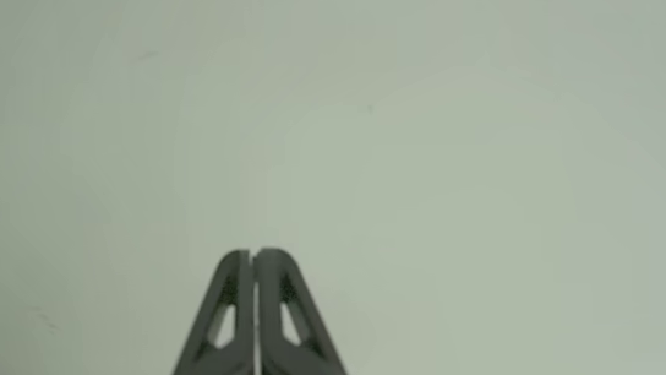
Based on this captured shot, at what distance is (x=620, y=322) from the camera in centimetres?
82.0

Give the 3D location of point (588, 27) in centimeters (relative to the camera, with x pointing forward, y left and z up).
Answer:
(63.6, -24.9, 15.7)

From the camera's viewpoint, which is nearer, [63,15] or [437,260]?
[63,15]

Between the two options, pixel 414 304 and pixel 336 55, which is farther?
pixel 414 304

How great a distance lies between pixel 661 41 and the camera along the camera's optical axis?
64.8 cm

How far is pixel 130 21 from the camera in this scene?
584 millimetres

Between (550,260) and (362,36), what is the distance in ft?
1.21

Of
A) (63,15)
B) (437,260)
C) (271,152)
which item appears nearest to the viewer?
(63,15)

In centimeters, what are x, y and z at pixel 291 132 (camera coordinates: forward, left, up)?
(66.0, 4.5, 6.0)

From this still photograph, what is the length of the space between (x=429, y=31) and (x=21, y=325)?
632 millimetres

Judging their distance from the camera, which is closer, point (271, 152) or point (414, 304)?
point (271, 152)

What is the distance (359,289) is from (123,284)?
30.3 cm

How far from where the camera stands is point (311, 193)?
2.291ft

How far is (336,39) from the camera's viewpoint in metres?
0.62

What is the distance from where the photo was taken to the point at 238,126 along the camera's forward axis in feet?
2.13

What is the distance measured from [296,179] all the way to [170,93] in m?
0.17

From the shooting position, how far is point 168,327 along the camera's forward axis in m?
0.77

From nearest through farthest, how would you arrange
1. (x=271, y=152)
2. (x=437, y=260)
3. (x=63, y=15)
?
(x=63, y=15) → (x=271, y=152) → (x=437, y=260)

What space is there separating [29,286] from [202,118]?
0.33m

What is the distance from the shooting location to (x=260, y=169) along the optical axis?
678 millimetres

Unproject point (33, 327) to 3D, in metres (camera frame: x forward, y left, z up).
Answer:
(0.757, 0.406, -0.191)

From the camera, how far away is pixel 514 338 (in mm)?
826

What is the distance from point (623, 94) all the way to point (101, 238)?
23.78 inches
